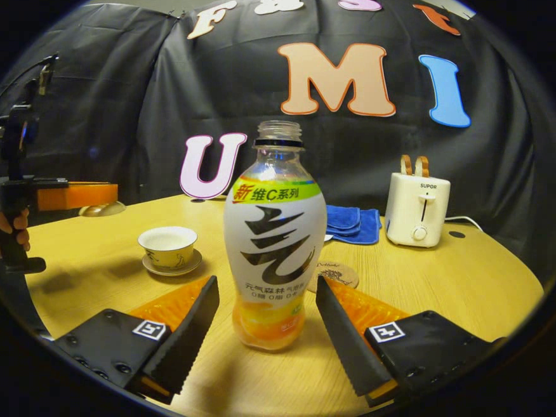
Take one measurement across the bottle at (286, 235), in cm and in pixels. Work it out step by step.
Physical size: about 5.4 cm
Endpoints: (224, 235), (324, 235)
Apparent size = 324 - 224 = 100 px
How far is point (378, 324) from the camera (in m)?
0.069
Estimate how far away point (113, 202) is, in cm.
18.6
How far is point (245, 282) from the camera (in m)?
0.107
